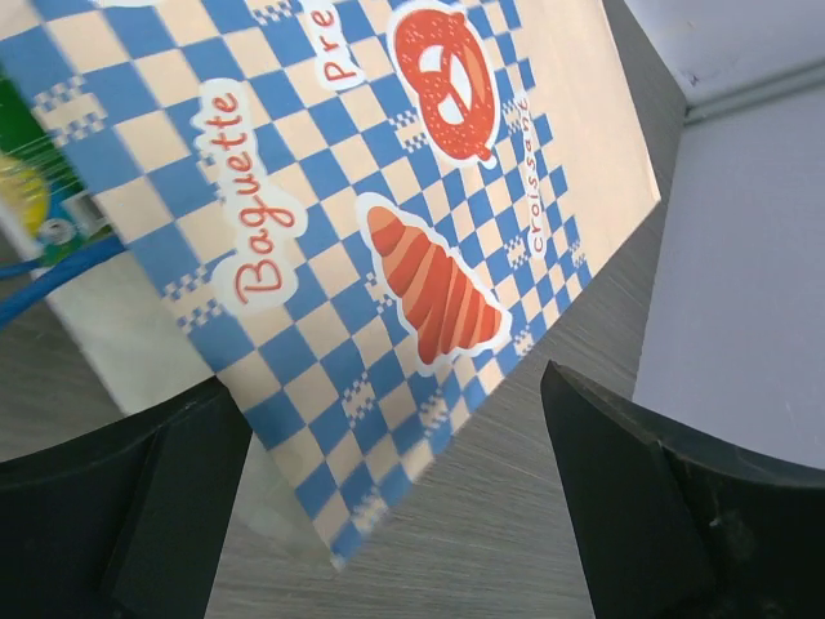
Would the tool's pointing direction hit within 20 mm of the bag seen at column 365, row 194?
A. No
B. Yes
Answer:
A.
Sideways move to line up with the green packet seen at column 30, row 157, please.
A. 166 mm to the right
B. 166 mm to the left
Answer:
B.
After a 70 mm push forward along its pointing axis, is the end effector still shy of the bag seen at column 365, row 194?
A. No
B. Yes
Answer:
A.
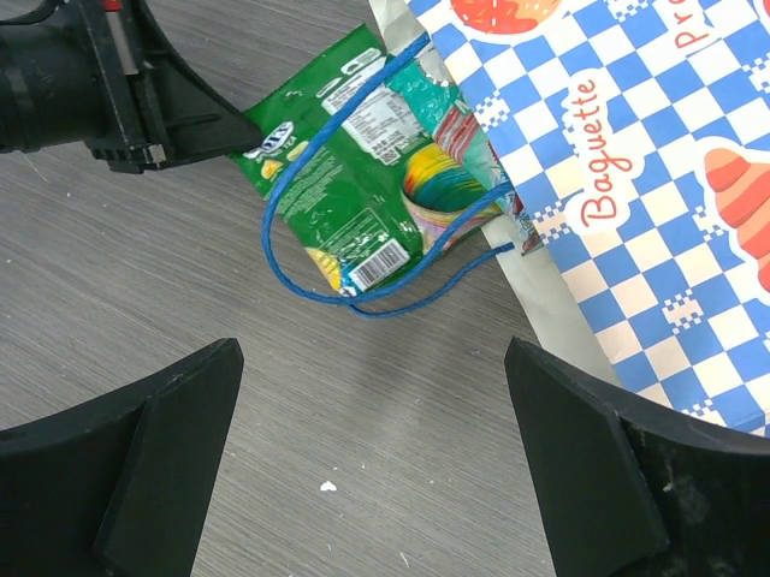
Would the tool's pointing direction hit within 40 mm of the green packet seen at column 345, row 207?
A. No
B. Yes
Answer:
A.
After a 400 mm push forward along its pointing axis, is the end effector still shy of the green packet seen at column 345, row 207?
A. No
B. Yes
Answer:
A.
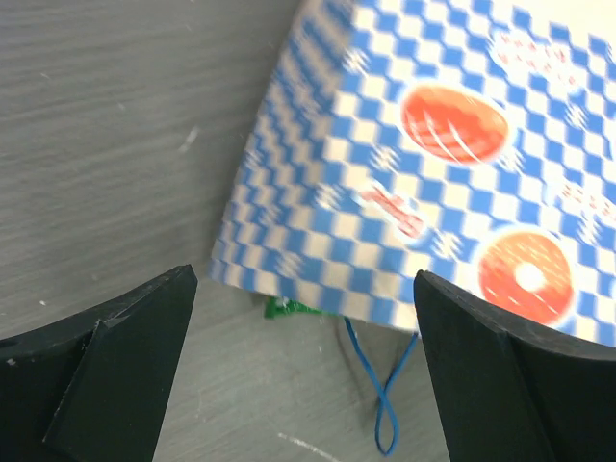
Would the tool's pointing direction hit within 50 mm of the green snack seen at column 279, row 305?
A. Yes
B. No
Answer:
B.
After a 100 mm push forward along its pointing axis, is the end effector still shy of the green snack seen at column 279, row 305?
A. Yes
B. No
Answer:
B.
